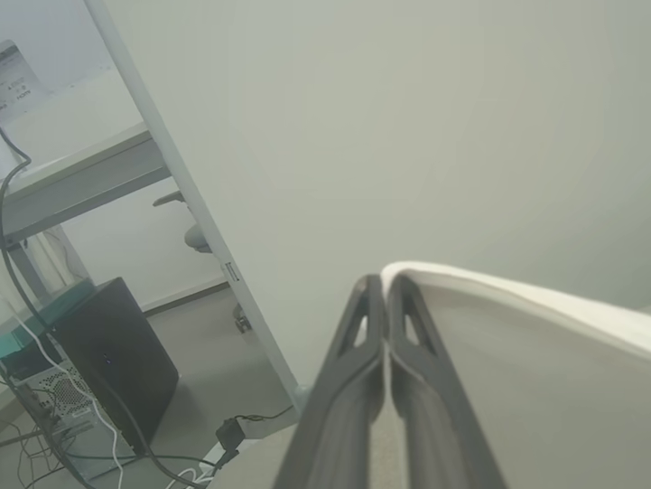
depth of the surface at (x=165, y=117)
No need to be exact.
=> Approximately 69 cm.
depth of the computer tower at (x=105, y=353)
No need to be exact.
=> Approximately 140 cm.
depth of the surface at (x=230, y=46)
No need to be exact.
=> Approximately 64 cm.
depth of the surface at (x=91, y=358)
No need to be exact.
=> Approximately 133 cm.
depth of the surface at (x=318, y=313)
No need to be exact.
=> Approximately 74 cm.
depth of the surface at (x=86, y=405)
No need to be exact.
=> Approximately 127 cm.
